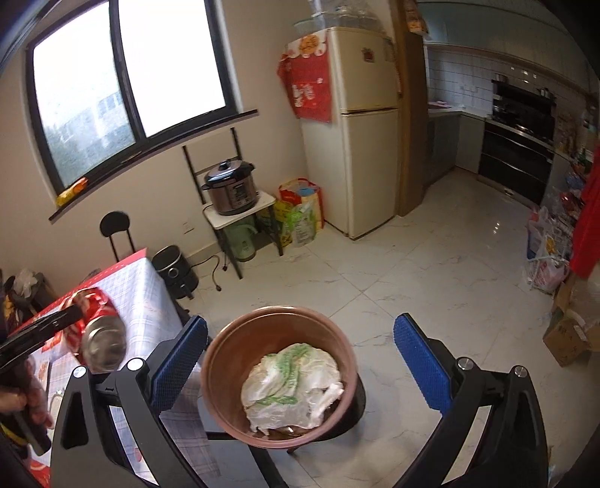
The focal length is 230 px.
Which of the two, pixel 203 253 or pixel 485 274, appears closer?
pixel 485 274

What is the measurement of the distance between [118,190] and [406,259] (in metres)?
1.895

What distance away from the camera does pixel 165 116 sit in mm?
1148

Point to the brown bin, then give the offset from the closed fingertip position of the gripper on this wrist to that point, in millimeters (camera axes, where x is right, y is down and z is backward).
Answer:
(233, 345), offset (-126, 146, -272)

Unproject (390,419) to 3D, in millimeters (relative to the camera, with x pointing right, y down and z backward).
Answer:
(383, 709, -716)

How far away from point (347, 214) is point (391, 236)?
388 mm

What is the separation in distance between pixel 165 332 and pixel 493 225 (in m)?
2.286

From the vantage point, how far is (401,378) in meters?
0.847

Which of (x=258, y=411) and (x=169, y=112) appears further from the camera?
(x=169, y=112)

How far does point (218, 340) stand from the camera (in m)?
0.383

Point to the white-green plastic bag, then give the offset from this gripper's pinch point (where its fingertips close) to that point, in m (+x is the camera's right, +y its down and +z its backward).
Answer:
(293, 379), offset (-0.011, 0.192, -0.233)

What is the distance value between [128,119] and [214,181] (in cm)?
80.9

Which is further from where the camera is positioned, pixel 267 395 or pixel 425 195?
pixel 425 195

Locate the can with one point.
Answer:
(98, 330)

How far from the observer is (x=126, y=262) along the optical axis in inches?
22.62

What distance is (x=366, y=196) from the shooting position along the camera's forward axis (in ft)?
4.702

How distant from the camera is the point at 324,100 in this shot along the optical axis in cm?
109.4

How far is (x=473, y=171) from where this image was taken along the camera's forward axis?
81.27 inches

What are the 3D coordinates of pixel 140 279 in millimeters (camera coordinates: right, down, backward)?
(-405, 74, -489)

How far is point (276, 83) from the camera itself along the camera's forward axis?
4.249 feet
